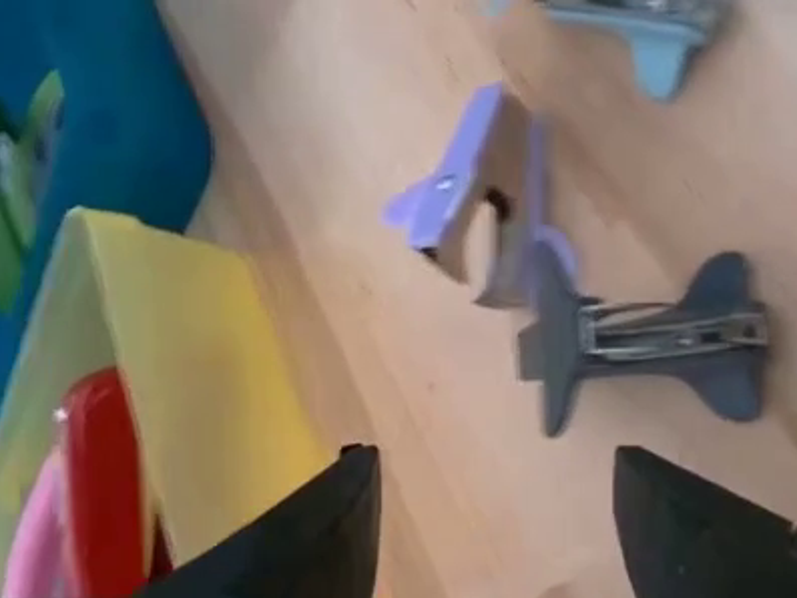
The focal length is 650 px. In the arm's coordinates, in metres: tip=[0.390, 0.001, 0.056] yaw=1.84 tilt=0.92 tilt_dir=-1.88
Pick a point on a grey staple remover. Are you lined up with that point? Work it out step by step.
Grey staple remover: at (639, 346)
Spot straight below the gripper: (681, 466)
Error right in the picture ≈ 0.001 m
Error up in the picture ≈ 0.027 m
Picture right, in the arm's axes = (cos(yaw), sin(yaw)) = (cos(1.84), sin(1.84)) = (-0.266, 0.964)
Picture up, in the arm's axes = (-sin(yaw), cos(yaw)) = (-0.964, -0.266)
Move = error right × picture right + error up × picture up = 0.001 × (-0.266, 0.964) + 0.027 × (-0.964, -0.266) = (-0.026, -0.006) m
Goal = tip + move = (0.390, 0.001) + (-0.026, -0.006) = (0.364, -0.005) m
Distance to move = √((-0.026)² + (-0.006)²) = 0.027 m
Lined up (within 0.02 m)? 0.027 ≥ 0.02, so no
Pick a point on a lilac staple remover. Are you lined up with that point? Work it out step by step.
Lilac staple remover: at (468, 185)
Spot straight below the gripper: (681, 466)
Error right in the picture ≈ -0.028 m
Error up in the picture ≈ 0.066 m
Picture right, in the arm's axes = (cos(yaw), sin(yaw)) = (cos(1.84), sin(1.84)) = (-0.266, 0.964)
Picture up, in the arm's axes = (-sin(yaw), cos(yaw)) = (-0.964, -0.266)
Move = error right × picture right + error up × picture up = -0.028 × (-0.266, 0.964) + 0.066 × (-0.964, -0.266) = (-0.056, -0.045) m
Goal = tip + move = (0.390, 0.001) + (-0.056, -0.045) = (0.334, -0.044) m
Distance to move = √((-0.056)² + (-0.045)²) = 0.072 m
Lined up (within 0.02 m)? 0.072 ≥ 0.02, so no
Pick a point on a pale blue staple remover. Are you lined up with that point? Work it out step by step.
Pale blue staple remover: at (649, 31)
Spot straight below the gripper: (681, 466)
Error right in the picture ≈ 0.005 m, ignoring height (the point only appears left of the landing spot because of the viewpoint)
Error up in the picture ≈ 0.099 m
Picture right, in the arm's axes = (cos(yaw), sin(yaw)) = (cos(1.84), sin(1.84)) = (-0.266, 0.964)
Picture up, in the arm's axes = (-sin(yaw), cos(yaw)) = (-0.964, -0.266)
Move = error right × picture right + error up × picture up = 0.005 × (-0.266, 0.964) + 0.099 × (-0.964, -0.266) = (-0.097, -0.022) m
Goal = tip + move = (0.390, 0.001) + (-0.097, -0.022) = (0.293, -0.021) m
Distance to move = √((-0.097)² + (-0.022)²) = 0.099 m
Lined up (within 0.02 m)? 0.099 ≥ 0.02, so no
